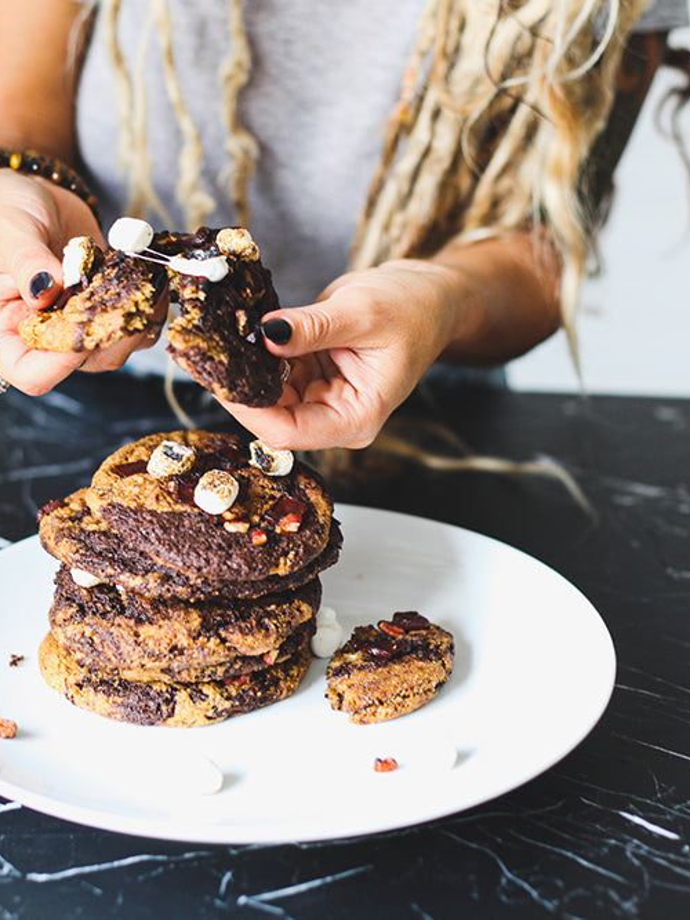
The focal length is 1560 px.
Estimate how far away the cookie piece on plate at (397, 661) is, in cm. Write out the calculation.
Opposite edges: (325, 669), (452, 669)
True size ~ 4.8 cm
Size in the image = 452 - 325 = 127 px
Depth = focal length * true size / size in the image = 1560 * 4.8 / 127 = 59.0 cm
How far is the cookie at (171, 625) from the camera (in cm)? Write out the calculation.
Opposite edges: (51, 606), (313, 621)
True size ~ 9.9 cm
Size in the image = sqrt((313 - 51)**2 + (621 - 606)**2) = 262 px
Depth = focal length * true size / size in the image = 1560 * 9.9 / 262 = 58.9 cm
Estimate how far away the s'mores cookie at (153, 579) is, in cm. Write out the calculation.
Opposite edges: (38, 524), (337, 560)
True size ~ 11.3 cm
Size in the image = sqrt((337 - 38)**2 + (560 - 524)**2) = 301 px
Depth = focal length * true size / size in the image = 1560 * 11.3 / 301 = 58.6 cm
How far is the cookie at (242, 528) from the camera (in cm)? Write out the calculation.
Opposite edges: (103, 461), (324, 552)
True size ~ 9.0 cm
Size in the image = sqrt((324 - 103)**2 + (552 - 461)**2) = 239 px
Depth = focal length * true size / size in the image = 1560 * 9.0 / 239 = 58.7 cm
